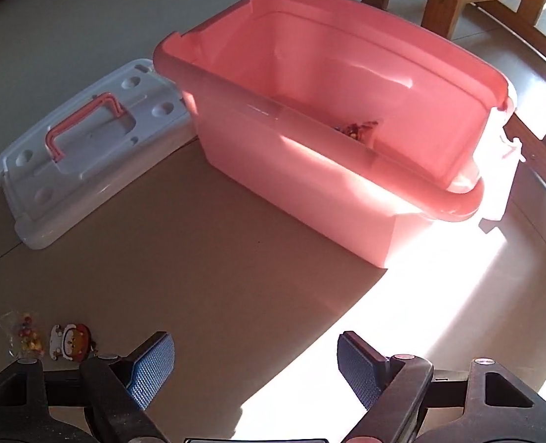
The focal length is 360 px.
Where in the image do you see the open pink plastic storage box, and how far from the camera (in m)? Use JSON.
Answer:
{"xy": [324, 183], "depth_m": 0.276}

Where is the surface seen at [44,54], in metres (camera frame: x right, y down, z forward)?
(-0.428, -0.332, 0.554)

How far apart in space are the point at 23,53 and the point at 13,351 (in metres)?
0.61

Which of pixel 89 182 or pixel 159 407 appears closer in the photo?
pixel 159 407

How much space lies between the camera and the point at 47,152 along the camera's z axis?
1.319ft

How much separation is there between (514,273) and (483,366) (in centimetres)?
33.5

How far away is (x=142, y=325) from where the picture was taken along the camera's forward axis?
315 mm

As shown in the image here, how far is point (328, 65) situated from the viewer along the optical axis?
1.261 ft

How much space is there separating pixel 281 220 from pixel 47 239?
0.26 m

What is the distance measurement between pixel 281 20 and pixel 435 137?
0.21 m

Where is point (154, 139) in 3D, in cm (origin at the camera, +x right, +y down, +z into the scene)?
(-13.4, -9.6, 39.9)

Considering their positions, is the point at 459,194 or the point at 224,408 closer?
the point at 459,194

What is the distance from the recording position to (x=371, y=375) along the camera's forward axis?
0.10m

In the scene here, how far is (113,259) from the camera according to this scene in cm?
34.8

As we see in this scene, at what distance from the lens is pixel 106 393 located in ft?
0.23

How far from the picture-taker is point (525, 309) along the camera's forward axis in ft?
1.05

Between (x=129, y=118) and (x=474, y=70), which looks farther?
(x=129, y=118)

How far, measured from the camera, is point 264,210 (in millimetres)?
374
